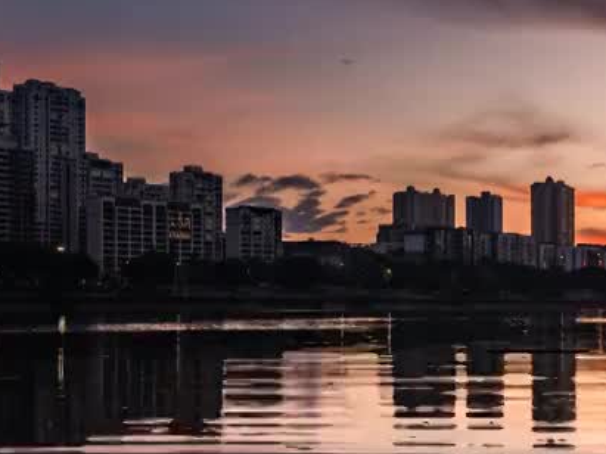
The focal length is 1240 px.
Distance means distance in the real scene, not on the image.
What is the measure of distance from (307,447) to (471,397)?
1060 cm

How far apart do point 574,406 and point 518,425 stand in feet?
14.2

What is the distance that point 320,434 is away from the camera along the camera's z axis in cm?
2107

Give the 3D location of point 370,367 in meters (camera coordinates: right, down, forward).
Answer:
(2.29, 4.76, 41.48)

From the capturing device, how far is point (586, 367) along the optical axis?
1609 inches

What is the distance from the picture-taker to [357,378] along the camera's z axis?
3601 cm

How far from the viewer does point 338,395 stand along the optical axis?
29.4m

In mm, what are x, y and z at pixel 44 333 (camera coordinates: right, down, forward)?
(-16355, 6861, 79174)

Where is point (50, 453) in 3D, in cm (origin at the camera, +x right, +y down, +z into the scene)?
(-382, 345, 1884)

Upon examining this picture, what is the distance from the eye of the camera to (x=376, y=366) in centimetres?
4231

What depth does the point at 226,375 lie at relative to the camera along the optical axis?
37.7 metres

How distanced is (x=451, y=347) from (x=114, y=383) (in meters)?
28.1

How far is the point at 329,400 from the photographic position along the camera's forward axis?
28.2 metres

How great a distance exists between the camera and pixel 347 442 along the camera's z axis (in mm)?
19727

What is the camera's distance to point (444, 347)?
59177 mm
